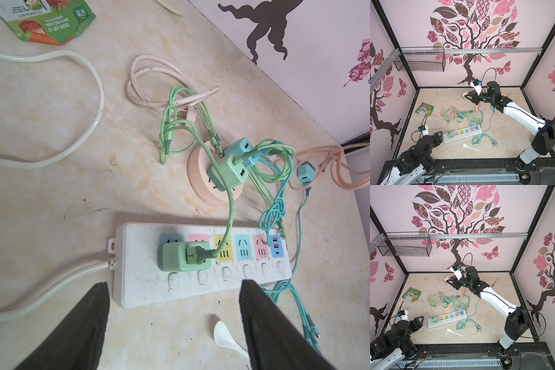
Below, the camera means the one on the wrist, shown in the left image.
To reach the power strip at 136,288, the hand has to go left.
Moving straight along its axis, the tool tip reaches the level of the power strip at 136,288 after 3 inches.
